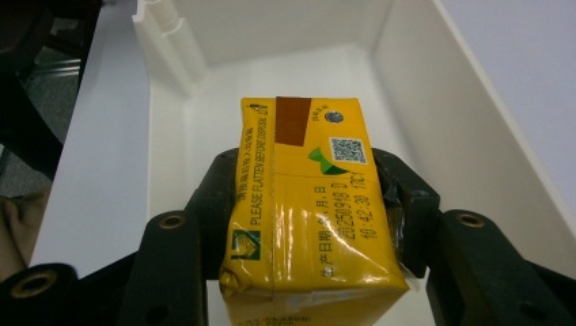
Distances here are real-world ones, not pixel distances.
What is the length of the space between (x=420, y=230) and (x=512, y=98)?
0.791ft

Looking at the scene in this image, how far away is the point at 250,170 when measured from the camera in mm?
85

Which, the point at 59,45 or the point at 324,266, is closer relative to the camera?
the point at 324,266

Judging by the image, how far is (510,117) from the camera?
0.471 feet

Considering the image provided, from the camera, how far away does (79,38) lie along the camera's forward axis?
115.4 centimetres

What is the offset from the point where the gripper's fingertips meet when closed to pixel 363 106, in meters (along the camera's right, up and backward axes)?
(0.055, 0.054, -0.135)

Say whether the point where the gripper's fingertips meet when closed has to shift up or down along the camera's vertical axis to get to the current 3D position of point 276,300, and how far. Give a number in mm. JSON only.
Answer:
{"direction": "down", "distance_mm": 27}

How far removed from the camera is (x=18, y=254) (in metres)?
0.26

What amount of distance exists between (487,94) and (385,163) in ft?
0.33

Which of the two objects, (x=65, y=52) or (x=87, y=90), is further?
(x=65, y=52)

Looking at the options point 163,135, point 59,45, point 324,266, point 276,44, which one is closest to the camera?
point 324,266

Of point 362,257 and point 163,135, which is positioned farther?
point 163,135

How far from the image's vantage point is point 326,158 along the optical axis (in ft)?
0.29

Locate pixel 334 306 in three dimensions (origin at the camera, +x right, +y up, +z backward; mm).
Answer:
(12, -36, -74)

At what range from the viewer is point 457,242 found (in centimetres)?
6.3

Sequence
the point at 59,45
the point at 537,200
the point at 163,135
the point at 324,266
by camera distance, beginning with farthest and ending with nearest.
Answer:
the point at 59,45
the point at 163,135
the point at 537,200
the point at 324,266

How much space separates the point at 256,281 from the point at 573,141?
11.07 inches

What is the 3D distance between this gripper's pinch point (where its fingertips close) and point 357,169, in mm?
29

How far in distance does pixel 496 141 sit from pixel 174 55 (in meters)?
0.22

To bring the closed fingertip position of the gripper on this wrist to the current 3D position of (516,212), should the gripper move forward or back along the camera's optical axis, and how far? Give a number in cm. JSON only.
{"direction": "forward", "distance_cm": 3.1}

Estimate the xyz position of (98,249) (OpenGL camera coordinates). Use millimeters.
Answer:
(-135, -62, -210)

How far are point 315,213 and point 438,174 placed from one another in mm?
157

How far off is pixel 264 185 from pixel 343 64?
0.706ft

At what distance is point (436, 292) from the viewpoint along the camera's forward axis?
0.240 feet

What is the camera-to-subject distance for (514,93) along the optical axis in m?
0.25

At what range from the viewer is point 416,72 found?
209 mm

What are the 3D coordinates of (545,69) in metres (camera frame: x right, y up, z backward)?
(0.227, 0.082, -0.258)
